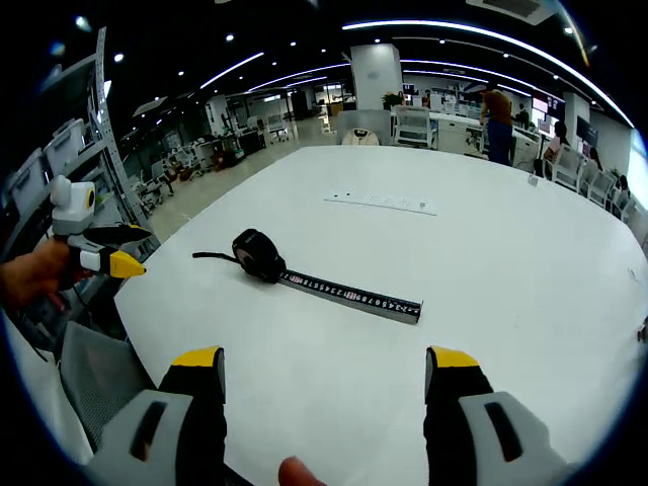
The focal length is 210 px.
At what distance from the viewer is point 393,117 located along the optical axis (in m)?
2.447

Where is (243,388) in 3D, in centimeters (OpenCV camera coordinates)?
(-10.9, 17.8, 21.9)

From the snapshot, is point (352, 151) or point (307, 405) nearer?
point (307, 405)

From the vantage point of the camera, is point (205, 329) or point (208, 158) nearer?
point (205, 329)

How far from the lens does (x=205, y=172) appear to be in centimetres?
433.9

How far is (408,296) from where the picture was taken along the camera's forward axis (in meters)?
0.297

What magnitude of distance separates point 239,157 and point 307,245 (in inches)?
190.06

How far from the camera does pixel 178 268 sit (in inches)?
17.08

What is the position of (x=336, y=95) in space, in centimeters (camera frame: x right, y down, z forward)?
(24.4, -433.0, 487.2)

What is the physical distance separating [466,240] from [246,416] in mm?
470

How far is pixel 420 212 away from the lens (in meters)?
0.459

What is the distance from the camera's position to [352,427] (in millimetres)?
172

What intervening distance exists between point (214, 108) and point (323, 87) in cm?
314.3

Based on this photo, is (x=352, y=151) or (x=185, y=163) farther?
(x=185, y=163)

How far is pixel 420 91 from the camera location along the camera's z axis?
431.0cm

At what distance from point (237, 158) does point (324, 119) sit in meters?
2.608

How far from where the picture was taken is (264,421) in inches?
7.24

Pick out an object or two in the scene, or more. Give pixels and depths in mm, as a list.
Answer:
- blade (349, 296): 301 mm
- case (258, 254): 324 mm
